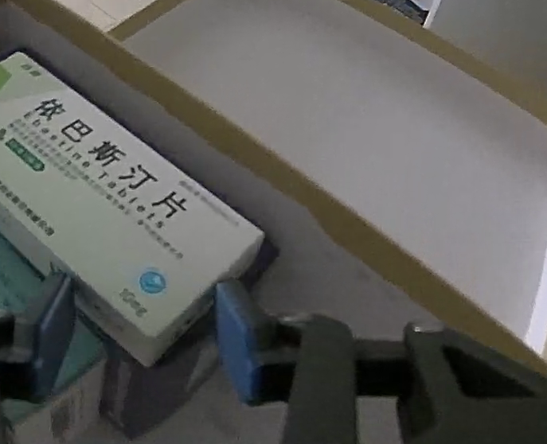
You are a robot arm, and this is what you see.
How far from the camera would you say the spot at (126, 309) is (mm)? Reply in plain English.
=> The spot at (126, 309) lies at roughly 155 mm from the camera.
Is the spot at (13, 249) further away from the camera than the spot at (495, 169)? Yes or no?
=> no
Which one is more distant from the lens: the spot at (89, 42) or the spot at (87, 407)? Reply in plain English.
=> Of the pair the spot at (89, 42) and the spot at (87, 407), the one farther out is the spot at (89, 42).
What's the camera depth reading for the spot at (324, 18) (mm)? Reply in plain English.
=> The z-distance from the camera to the spot at (324, 18) is 431 mm.
I'd like the distance from the camera to the spot at (544, 0). (in mm) Reply in plain English.
=> The photo places the spot at (544, 0) at a depth of 1347 mm.
